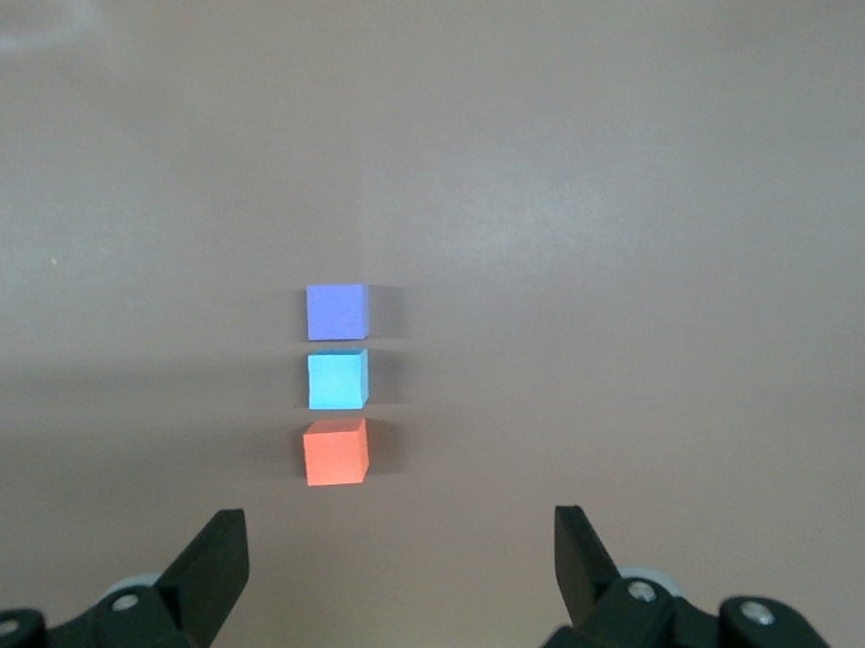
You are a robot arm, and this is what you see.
How much is the width of the blue block at pixel (338, 370)?
A. 2.1 centimetres
B. 3.7 centimetres
C. 6.5 centimetres
D. 11.4 centimetres
Answer: C. 6.5 centimetres
How far does the orange block at pixel (334, 442) lie from the point of view of this shot?
A. 29.4 centimetres
B. 58.6 centimetres
Answer: B. 58.6 centimetres
How far off is the blue block at pixel (338, 370) from whoever took this picture?
A. 100.7 centimetres
B. 34.0 centimetres
C. 58.5 centimetres
Answer: C. 58.5 centimetres
